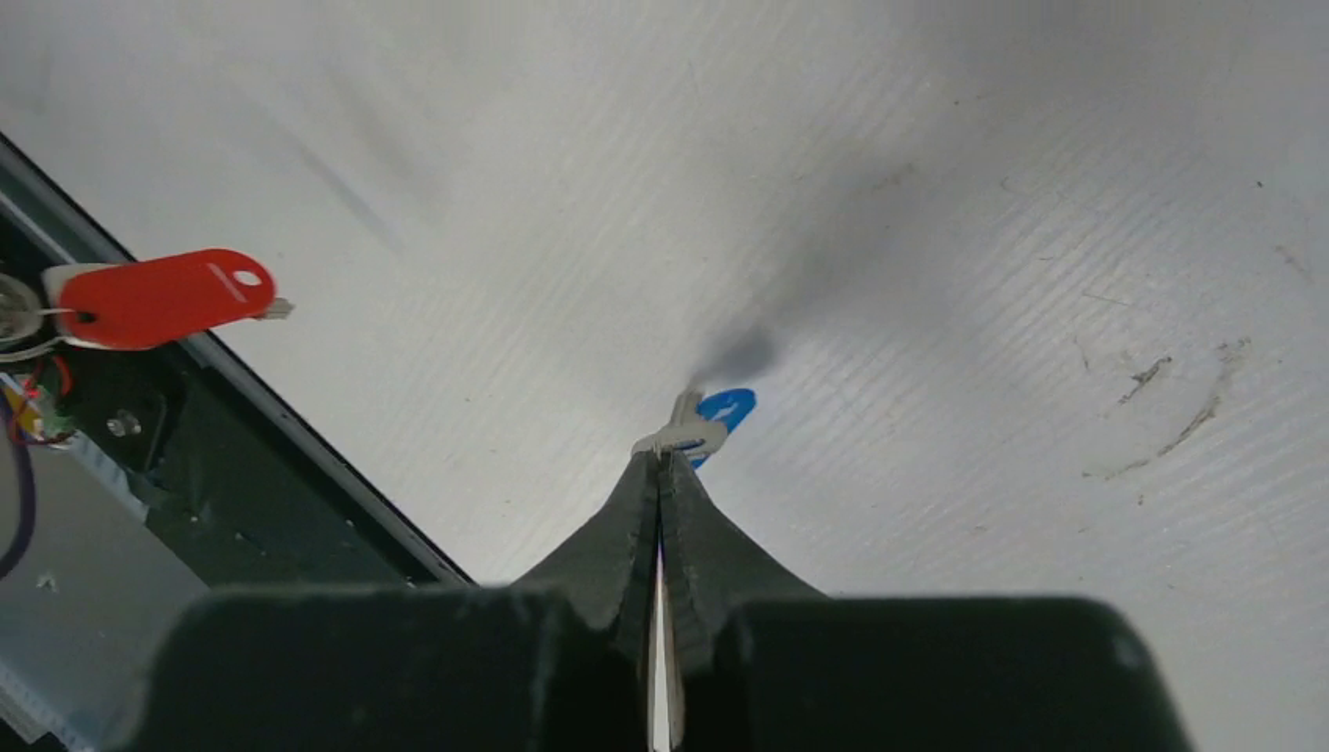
[request] How wide is the red-headed key from the gripper's point of view?
[reply] 2.3 centimetres.
[request] i need the depth for the red-headed key
[reply] 17.4 centimetres.
